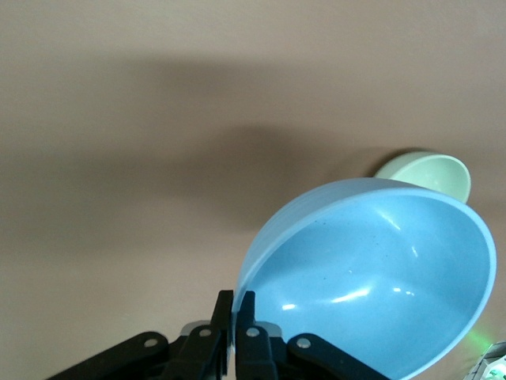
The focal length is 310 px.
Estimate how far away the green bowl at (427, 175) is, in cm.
40.3
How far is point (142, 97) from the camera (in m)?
0.310
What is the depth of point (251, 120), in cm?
34.5
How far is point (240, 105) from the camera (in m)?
0.334
